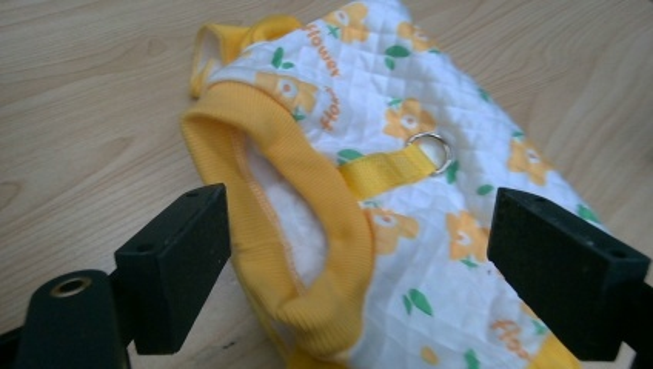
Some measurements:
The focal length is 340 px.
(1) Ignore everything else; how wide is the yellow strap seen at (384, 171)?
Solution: 0.018 m.
